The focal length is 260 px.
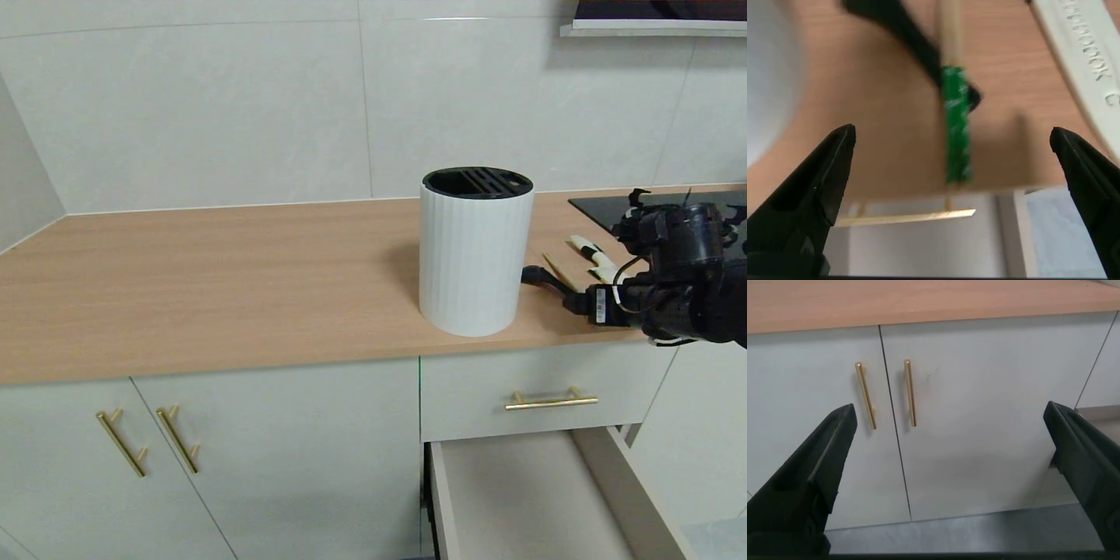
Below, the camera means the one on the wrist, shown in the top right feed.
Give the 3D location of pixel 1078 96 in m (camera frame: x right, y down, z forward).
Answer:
(0.105, -0.032, 0.185)

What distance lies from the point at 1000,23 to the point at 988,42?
20 millimetres

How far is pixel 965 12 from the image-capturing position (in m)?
0.217

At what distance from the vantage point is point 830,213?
9.1 centimetres

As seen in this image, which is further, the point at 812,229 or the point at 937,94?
the point at 937,94

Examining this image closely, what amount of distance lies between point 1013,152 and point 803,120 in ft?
0.505

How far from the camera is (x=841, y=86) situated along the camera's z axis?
199 mm

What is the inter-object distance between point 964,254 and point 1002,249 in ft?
0.252

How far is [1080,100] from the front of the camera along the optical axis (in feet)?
0.610

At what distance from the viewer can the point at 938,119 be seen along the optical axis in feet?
0.624

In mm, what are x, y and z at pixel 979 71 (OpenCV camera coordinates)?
(36, -54, 202)

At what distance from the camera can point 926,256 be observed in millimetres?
528

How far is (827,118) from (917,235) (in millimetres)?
409

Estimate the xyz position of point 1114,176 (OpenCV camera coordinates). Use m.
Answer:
(0.061, 0.012, 0.086)

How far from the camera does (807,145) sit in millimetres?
185

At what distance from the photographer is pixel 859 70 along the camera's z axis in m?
0.203

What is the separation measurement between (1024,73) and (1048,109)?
0.033 metres

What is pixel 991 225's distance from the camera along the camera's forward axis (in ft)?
1.749

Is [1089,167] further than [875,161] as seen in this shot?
No

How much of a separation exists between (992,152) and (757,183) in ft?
0.531

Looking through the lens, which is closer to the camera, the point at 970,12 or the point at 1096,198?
the point at 1096,198
